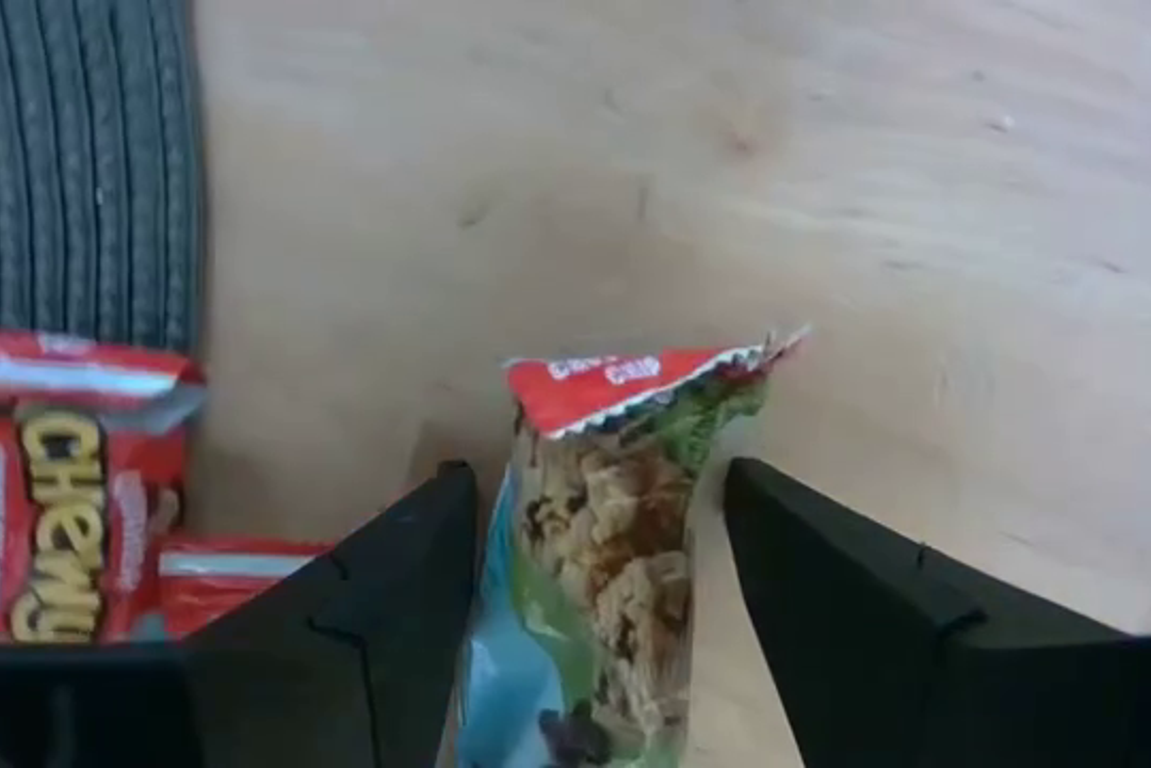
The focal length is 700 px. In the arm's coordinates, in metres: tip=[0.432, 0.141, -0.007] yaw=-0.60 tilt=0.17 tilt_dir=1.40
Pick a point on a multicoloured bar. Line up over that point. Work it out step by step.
Multicoloured bar: at (608, 532)
Where the gripper would land: (619, 496)
Offset right in the picture ≈ -0.001 m
Offset up in the picture ≈ 0.004 m
Picture right, in the arm's axes = (cos(yaw), sin(yaw)) = (cos(-0.60), sin(-0.60)) = (0.825, -0.565)
Picture up, in the arm's axes = (-sin(yaw), cos(yaw)) = (0.565, 0.825)
Move = offset right * picture right + offset up * picture up = -0.001 * (0.825, -0.565) + 0.004 * (0.565, 0.825) = (0.001, 0.004) m
Goal = tip + move = (0.432, 0.141) + (0.001, 0.004) = (0.433, 0.145) m
Distance to move = sqrt(0.001^2 + 0.004^2) = 0.004 m
Already lined up (within 0.02 m)? 0.004 < 0.02, so yes
